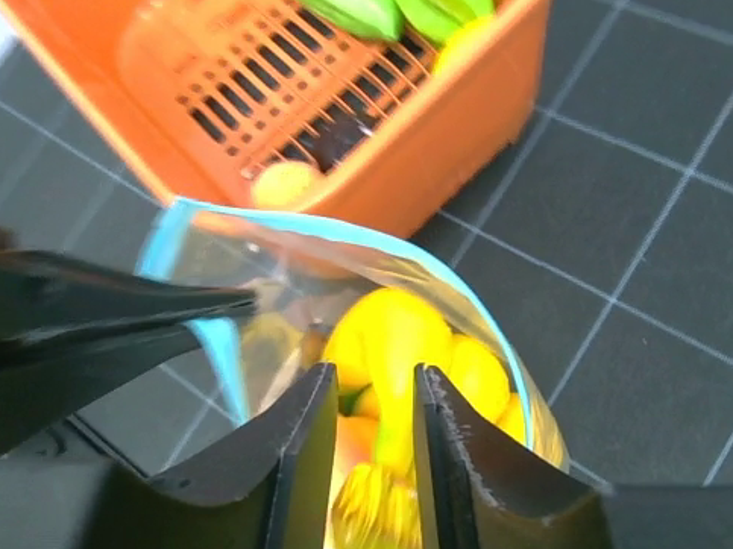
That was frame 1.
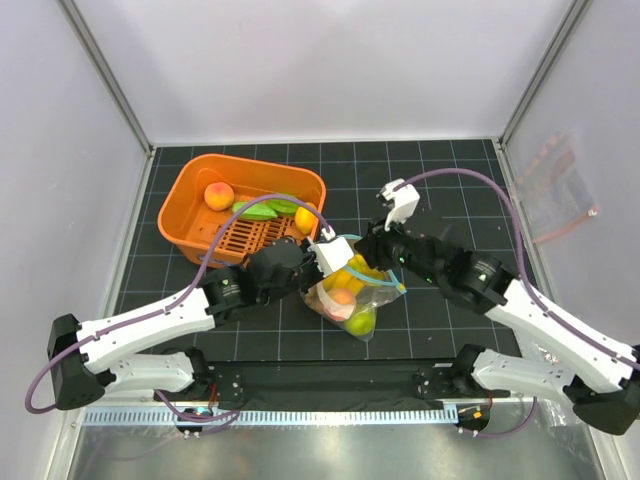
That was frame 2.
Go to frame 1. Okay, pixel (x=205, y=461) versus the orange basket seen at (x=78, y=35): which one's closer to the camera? It's pixel (x=205, y=461).
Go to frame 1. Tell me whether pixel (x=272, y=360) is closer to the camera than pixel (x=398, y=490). no
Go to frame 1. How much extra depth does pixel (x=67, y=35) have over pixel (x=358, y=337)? 229 mm more distance.
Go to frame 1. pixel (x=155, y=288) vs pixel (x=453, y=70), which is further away Pixel (x=453, y=70) is the farther one.
